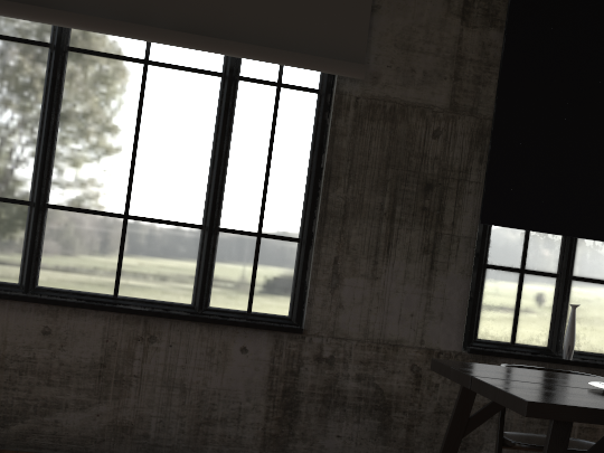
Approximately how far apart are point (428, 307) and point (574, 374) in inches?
47.2

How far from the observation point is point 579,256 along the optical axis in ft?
23.4

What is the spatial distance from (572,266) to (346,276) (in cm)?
170

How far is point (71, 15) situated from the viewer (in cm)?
649

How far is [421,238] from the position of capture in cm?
689

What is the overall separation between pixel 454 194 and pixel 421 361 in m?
1.20

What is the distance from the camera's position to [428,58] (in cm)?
692

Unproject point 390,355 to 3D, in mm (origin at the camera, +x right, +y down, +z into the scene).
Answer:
(619, 896, 6852)

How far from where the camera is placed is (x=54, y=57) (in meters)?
6.68

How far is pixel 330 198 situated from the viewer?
22.4 ft

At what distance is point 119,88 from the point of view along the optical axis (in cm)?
677

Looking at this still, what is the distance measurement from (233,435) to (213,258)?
3.95 ft

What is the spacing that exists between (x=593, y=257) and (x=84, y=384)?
3.69m

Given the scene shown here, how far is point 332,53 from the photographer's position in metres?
6.78

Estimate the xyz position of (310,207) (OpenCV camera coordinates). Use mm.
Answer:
(62, -129, 6870)

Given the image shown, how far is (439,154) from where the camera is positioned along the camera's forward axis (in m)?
6.92

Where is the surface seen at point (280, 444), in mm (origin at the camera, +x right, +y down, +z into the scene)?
(-148, 1489, 6746)

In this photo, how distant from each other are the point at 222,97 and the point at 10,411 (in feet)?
8.10
